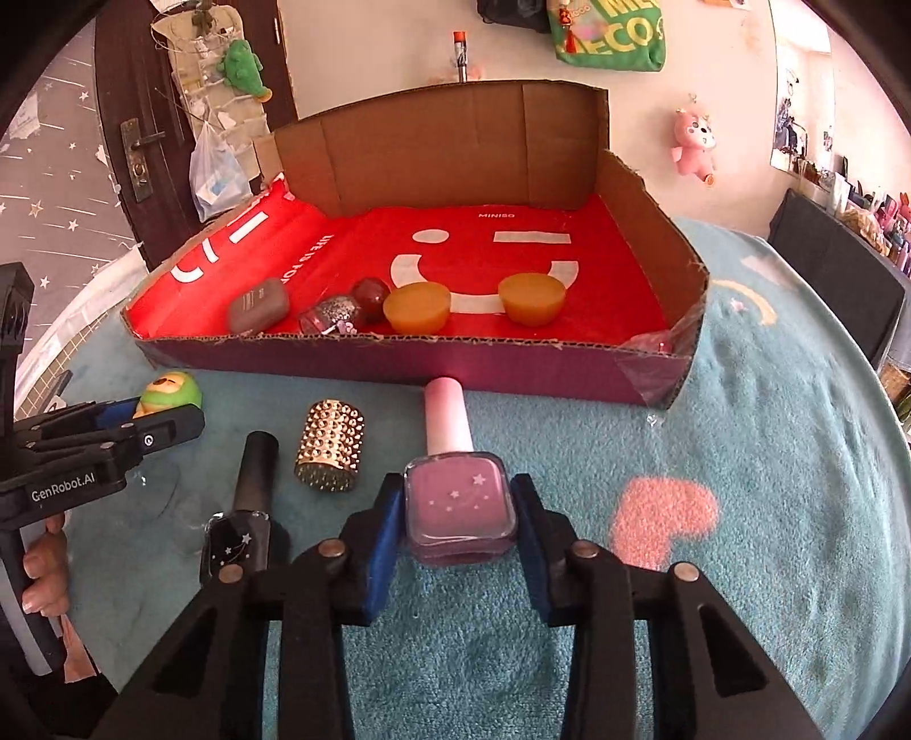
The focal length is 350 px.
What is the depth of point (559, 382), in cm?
14.0
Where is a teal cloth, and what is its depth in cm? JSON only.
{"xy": [482, 674], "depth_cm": 8.4}
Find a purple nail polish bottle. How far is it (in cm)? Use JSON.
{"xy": [460, 512], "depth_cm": 10.5}
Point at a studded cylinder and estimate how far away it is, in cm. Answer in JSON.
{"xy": [333, 432], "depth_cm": 12.8}
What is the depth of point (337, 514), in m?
0.13
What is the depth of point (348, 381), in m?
0.18
